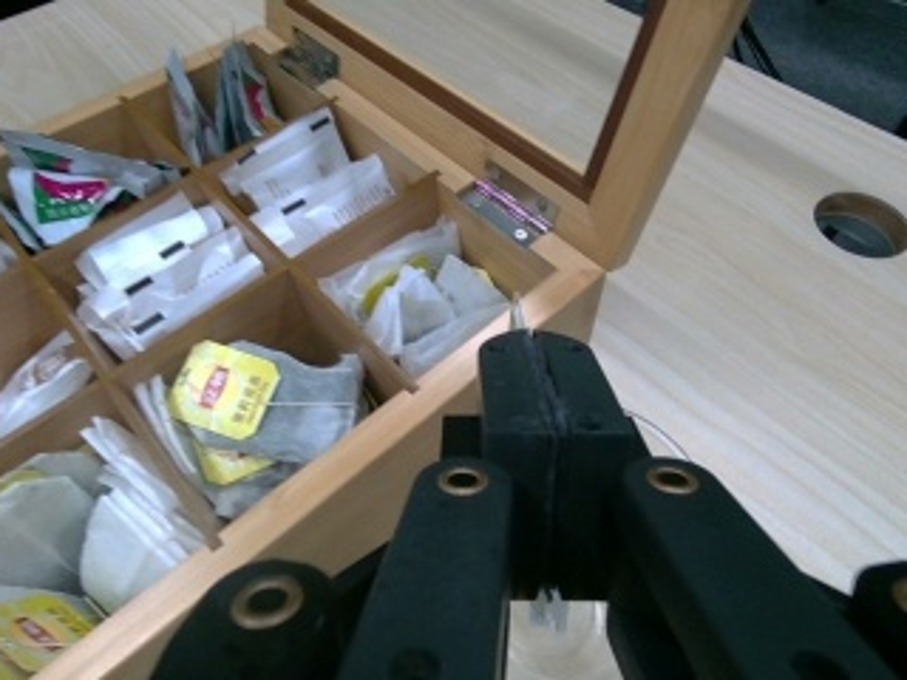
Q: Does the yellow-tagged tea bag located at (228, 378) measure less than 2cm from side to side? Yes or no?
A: No
